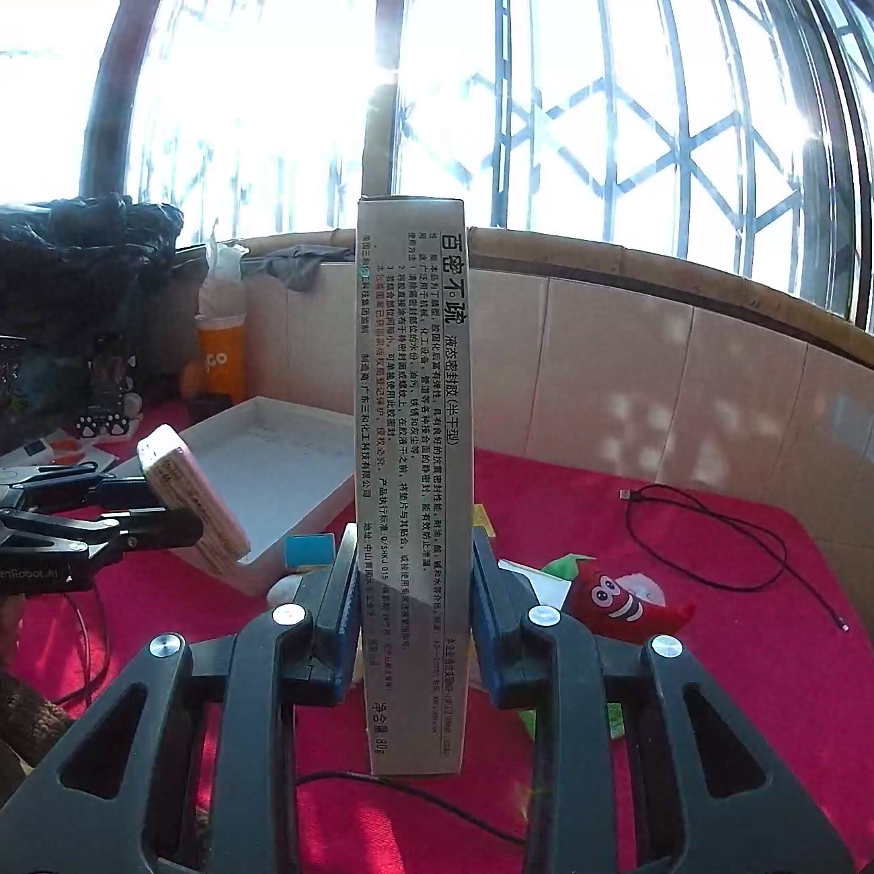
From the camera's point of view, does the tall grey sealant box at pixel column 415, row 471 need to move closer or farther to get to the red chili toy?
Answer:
Farther
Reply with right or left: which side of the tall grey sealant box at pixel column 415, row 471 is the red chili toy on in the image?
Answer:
Right
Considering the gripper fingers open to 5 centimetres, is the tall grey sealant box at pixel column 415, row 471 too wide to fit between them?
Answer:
Nope
